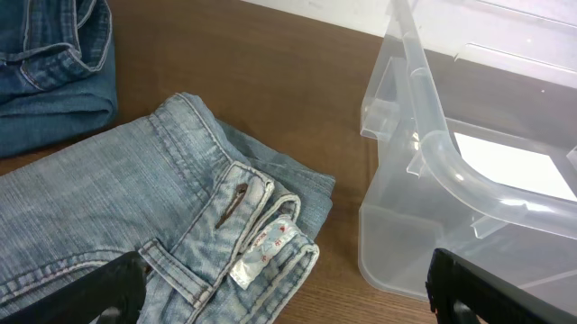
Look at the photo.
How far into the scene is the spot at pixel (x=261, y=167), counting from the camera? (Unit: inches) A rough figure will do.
Roughly 9 in from the viewpoint.
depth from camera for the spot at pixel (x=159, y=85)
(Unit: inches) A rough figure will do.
Around 13 in.
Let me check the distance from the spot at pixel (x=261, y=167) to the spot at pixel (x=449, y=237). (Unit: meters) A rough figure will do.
Looks like 0.13 m.
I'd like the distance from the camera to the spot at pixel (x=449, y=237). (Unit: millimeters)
Looks like 152 mm.
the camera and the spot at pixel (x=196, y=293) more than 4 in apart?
yep
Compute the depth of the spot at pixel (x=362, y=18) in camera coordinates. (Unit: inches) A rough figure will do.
Roughly 20 in from the viewpoint.
